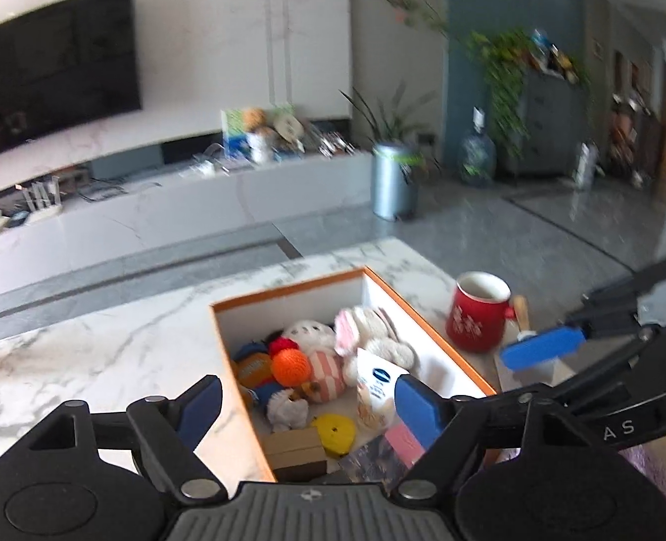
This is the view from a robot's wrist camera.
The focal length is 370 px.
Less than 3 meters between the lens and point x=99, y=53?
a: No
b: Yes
b: Yes
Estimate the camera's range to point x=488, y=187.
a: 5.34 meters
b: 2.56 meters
b: 2.56 meters
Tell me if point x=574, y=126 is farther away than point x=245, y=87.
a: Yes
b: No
a: Yes
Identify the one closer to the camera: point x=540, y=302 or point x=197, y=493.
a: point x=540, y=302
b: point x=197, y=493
b: point x=197, y=493
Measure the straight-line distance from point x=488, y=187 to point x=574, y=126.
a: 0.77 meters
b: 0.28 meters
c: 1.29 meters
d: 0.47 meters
c: 1.29 meters
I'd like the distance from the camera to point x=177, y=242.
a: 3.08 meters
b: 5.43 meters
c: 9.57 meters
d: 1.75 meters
d: 1.75 meters
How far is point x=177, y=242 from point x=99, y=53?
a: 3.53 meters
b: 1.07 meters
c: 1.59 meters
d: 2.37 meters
b: 1.07 meters
